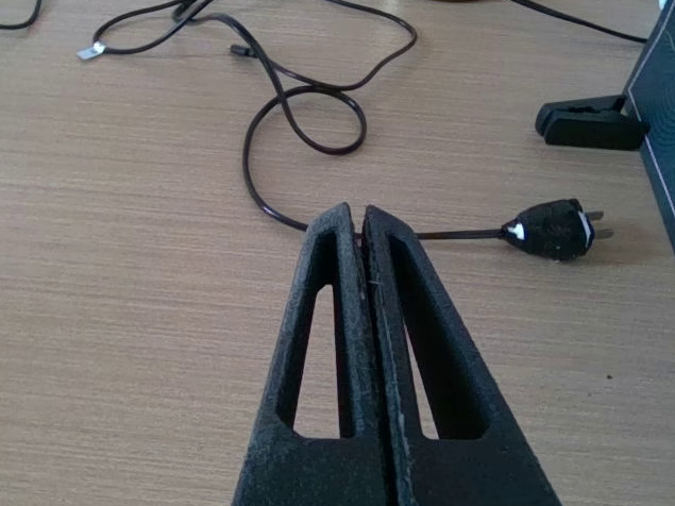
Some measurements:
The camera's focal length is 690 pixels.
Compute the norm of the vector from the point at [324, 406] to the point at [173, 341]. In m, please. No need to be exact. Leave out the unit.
0.08
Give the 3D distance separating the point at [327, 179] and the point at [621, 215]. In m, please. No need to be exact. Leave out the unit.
0.16
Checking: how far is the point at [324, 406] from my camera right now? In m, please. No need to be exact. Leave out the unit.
0.30
